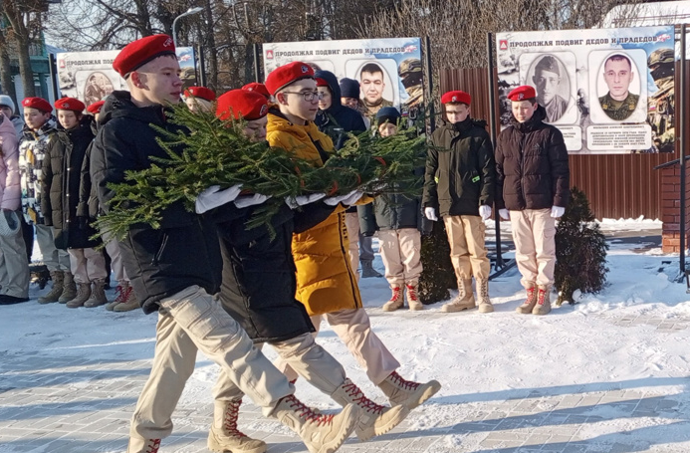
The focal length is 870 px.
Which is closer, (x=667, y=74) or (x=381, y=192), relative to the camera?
(x=381, y=192)

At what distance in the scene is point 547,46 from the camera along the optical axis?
9005 mm

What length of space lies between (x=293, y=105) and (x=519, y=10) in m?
22.1

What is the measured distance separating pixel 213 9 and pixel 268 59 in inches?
947

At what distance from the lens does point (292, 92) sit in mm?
4763

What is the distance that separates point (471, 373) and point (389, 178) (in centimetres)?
189

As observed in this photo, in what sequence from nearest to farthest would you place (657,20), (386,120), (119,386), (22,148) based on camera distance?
1. (119,386)
2. (386,120)
3. (22,148)
4. (657,20)

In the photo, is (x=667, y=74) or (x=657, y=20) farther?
(x=657, y=20)

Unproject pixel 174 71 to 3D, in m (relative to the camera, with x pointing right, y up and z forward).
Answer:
(-0.82, 0.75, 4.21)

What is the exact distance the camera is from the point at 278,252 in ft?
14.4

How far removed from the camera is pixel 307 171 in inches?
167

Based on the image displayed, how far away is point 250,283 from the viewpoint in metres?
4.37

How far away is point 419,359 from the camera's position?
20.2ft

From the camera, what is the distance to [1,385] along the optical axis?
631 cm

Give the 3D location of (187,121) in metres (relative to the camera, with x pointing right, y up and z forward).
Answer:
(-0.71, 0.47, 3.93)

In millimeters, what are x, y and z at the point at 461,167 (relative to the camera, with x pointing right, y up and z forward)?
(1013, 511, 7594)

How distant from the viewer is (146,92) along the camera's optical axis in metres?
4.16

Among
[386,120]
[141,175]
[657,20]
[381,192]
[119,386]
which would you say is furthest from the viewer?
[657,20]

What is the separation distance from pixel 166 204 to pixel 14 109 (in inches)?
294

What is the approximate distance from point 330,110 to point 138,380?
305cm

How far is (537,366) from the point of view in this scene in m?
5.82

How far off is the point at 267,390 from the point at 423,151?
1.63 meters

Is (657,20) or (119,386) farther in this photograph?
(657,20)
